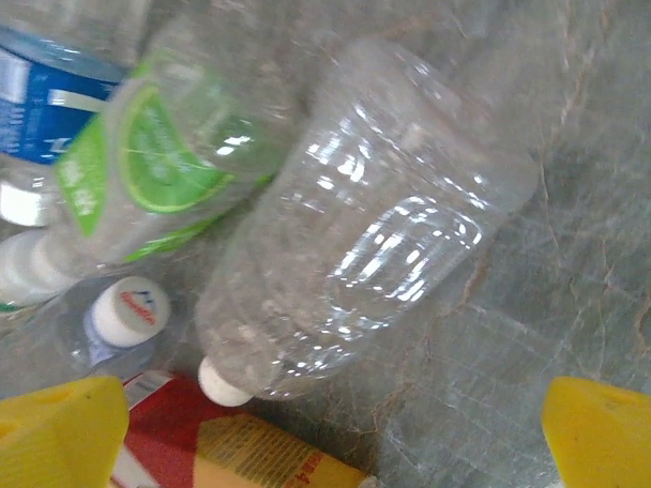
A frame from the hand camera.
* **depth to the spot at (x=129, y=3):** 22.2 cm.
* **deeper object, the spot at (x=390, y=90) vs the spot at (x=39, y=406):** The spot at (x=390, y=90).
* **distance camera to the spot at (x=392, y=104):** 9.9 cm.
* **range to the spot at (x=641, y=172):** 13.2 cm.
